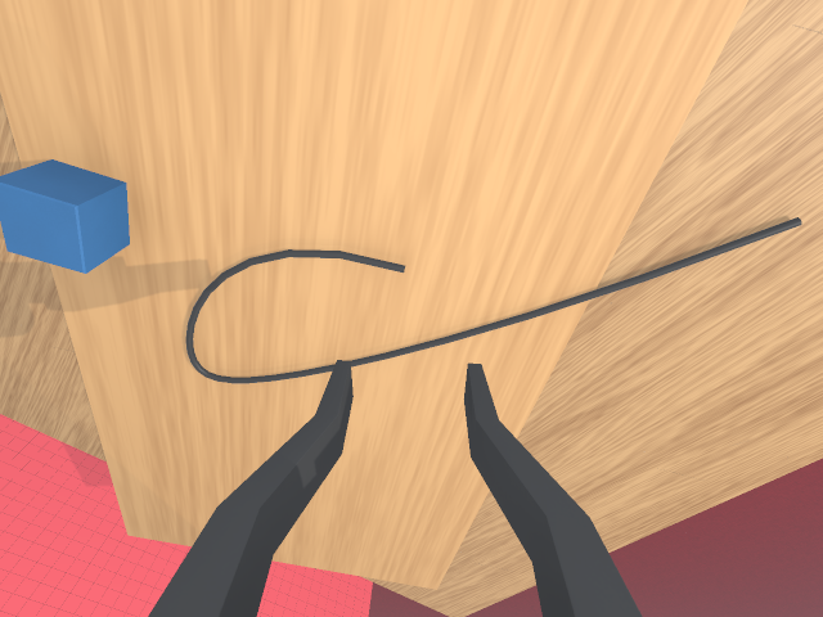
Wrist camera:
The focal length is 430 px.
Project the fingertip-to-cube vector onto the approach axis: how long is it?
a. 12.7 cm
b. 20.5 cm
c. 4.8 cm
d. 7.8 cm

d

gap between jaw tips and pixel (x=345, y=185)?
a. 19.4 cm
b. 12.0 cm

b

Tell me how far into the scene pixel (x=26, y=278) sits, measured from the camera.
a. 26.4 cm
b. 15.0 cm

a

